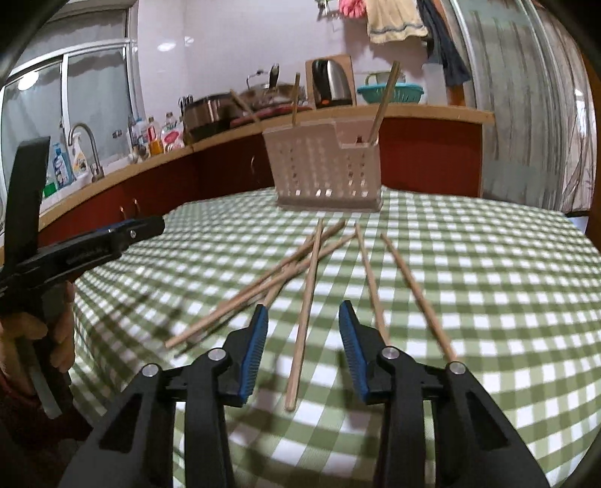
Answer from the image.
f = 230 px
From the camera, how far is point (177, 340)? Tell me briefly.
Point (177, 340) sits 16.0 cm from the camera.

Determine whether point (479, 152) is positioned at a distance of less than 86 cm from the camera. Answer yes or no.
yes

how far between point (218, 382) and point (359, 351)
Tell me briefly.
Between point (218, 382) and point (359, 351), the distance is 5.5 cm.

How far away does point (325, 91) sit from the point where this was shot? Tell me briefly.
From the viewpoint of this photo, point (325, 91) is 67.8 cm away.

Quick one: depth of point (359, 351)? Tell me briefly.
The distance between the lens and point (359, 351) is 8.4 cm.

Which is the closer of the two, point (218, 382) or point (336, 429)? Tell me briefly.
Of point (218, 382) and point (336, 429), the shallower in depth is point (218, 382).

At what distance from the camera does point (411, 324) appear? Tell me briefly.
The distance between the lens and point (411, 324) is 15.5 cm.

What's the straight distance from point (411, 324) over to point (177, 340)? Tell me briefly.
The direct distance between point (411, 324) and point (177, 340) works out to 18.7 cm.

